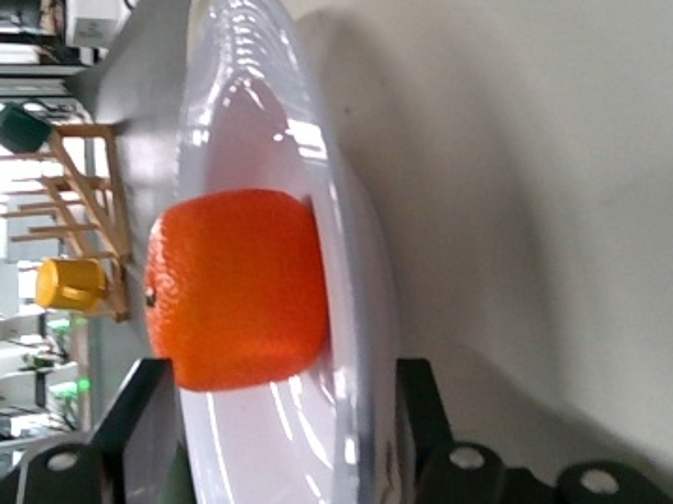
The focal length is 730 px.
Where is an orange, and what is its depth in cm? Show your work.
Position in the image: (242, 289)
Edges: (225, 191), (246, 389)
Size in pixels = √((246 − 225)² + (389 − 191)²) = 199 px
Physical size ≈ 6.4 cm
Distance from the camera = focal length × physical size / size in pixels = 730 × 6.4 / 199 = 23.5 cm
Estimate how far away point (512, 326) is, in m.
0.154
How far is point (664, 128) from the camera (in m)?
0.115
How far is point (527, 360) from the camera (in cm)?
14.9
